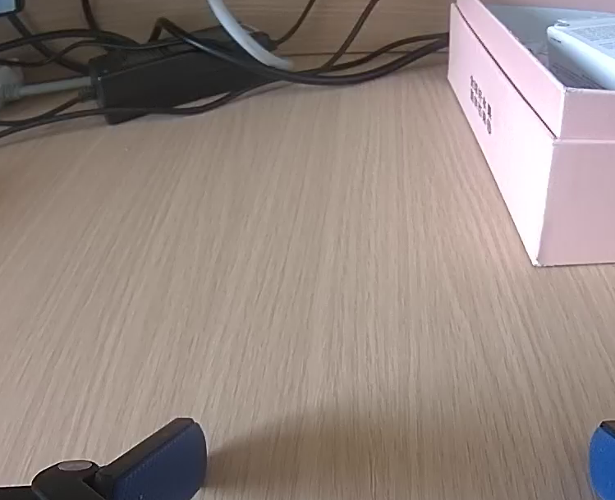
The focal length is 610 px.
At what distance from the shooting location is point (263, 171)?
28.9 centimetres

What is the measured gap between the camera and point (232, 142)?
0.318 metres

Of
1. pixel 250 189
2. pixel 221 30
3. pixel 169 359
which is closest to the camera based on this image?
pixel 169 359

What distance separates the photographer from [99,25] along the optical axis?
42.8cm

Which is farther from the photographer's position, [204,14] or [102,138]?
[204,14]

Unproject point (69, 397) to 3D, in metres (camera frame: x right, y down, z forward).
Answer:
(-0.077, 0.045, 0.181)

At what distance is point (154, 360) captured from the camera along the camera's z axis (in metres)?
0.192

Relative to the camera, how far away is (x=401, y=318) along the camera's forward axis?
0.650ft

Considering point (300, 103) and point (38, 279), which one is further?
point (300, 103)

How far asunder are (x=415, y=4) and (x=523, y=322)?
286 mm

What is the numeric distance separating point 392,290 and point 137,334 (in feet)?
0.292

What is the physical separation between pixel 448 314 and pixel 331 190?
0.304ft

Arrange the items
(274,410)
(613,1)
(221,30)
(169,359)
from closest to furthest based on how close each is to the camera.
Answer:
(274,410) < (169,359) < (613,1) < (221,30)

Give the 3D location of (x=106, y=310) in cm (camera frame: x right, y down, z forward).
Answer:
(-7.4, 2.1, 21.5)

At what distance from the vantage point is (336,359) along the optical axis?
18.6cm

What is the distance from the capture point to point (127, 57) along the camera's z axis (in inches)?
14.37

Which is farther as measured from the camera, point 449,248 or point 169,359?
point 449,248

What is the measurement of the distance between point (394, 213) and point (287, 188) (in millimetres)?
52

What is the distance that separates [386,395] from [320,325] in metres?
0.037

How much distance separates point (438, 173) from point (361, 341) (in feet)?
0.375

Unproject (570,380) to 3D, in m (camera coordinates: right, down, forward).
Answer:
(0.077, 0.039, 0.168)

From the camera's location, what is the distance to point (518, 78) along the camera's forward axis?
221 mm

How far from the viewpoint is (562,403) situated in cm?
16.1
